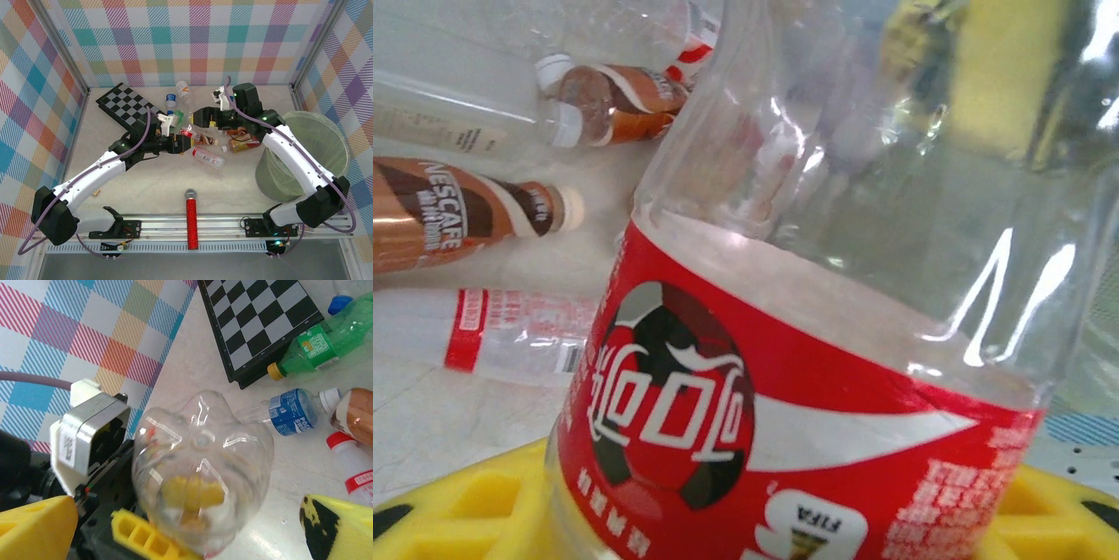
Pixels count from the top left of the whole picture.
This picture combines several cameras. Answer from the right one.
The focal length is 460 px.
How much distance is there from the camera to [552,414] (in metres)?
0.290

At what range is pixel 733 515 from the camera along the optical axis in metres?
0.054

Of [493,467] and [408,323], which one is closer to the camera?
[493,467]

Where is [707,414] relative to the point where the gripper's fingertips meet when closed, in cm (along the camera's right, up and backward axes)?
(-0.5, 1.9, 3.7)

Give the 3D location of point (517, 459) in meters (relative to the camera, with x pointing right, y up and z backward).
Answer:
(-0.037, -0.029, -0.075)

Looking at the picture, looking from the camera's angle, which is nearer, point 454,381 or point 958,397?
point 958,397

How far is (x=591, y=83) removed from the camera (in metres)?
0.323

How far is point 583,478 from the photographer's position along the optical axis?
62 mm

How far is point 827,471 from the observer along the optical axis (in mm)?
52

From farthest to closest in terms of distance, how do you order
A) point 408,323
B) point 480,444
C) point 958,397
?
point 480,444
point 408,323
point 958,397

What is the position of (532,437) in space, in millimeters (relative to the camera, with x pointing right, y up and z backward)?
(-126, -94, -276)

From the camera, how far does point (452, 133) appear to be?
0.880 ft

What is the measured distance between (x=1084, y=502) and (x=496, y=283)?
12.10 inches

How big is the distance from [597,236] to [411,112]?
0.456 ft

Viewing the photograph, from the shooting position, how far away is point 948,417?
5.2 cm

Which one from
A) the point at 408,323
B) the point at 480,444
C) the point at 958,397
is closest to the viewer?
the point at 958,397

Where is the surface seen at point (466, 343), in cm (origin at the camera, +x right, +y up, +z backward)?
(-14.0, -3.2, -23.2)

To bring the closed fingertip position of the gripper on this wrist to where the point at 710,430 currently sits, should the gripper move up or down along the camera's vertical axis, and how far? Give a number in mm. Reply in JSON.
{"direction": "up", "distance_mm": 17}

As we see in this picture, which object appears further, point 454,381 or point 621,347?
point 454,381

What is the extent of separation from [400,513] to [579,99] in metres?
0.319

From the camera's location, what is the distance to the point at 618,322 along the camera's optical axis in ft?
0.217

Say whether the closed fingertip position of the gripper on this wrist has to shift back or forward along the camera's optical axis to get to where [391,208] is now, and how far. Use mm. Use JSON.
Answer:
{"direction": "forward", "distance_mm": 118}

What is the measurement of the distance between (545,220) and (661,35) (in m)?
0.226

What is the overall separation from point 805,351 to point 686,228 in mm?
26

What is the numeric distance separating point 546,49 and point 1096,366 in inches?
17.72

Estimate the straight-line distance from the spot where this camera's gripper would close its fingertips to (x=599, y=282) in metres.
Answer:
0.272

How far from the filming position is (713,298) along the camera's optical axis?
5.8 cm
